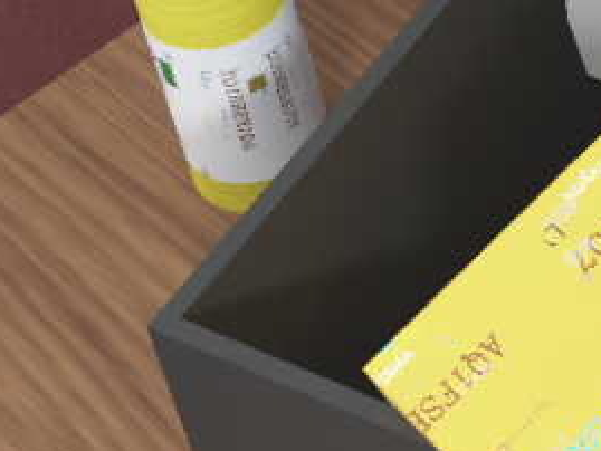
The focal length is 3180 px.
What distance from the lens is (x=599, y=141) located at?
0.79 metres

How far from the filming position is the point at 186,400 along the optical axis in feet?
2.98

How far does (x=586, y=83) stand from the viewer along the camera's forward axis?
1.04m

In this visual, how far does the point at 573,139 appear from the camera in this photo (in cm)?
104.8

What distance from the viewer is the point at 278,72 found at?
3.417 feet

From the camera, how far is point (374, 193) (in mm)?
955

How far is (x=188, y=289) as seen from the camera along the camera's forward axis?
0.90 metres

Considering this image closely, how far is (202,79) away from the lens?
1.04m

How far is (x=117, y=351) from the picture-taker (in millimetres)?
1050
